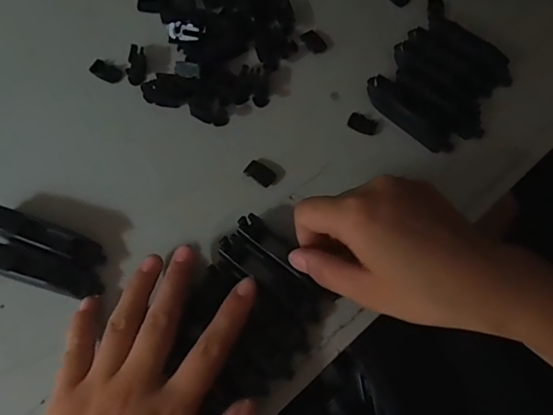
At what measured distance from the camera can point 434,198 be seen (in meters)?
0.250

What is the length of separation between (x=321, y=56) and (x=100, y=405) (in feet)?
0.913

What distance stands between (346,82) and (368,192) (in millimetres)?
139

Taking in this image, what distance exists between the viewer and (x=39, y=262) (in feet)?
0.877

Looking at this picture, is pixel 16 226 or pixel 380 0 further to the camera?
pixel 380 0

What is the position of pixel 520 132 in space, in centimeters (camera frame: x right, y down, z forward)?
(18.3, -5.6, 34.6)

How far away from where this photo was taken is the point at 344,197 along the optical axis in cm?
23.7

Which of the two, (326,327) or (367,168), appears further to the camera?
(367,168)

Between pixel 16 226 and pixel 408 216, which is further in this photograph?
pixel 16 226

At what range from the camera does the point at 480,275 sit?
0.228 m

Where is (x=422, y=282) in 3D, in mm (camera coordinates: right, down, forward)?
(72, 37, 226)

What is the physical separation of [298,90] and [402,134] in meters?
0.084

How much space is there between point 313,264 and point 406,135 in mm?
137

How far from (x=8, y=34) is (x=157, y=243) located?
7.68 inches

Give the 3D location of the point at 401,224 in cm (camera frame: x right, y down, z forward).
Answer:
(6.3, 0.8, 23.3)

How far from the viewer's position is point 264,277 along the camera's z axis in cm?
29.0

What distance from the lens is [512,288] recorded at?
9.16 inches

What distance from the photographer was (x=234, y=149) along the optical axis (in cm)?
32.2

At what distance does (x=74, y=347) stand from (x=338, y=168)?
0.658 feet

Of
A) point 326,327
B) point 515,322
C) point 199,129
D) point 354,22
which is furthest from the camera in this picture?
point 354,22

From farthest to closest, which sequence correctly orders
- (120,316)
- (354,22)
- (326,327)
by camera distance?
1. (354,22)
2. (326,327)
3. (120,316)

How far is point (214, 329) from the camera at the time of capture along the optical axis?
0.245 metres

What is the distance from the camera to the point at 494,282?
9.05 inches
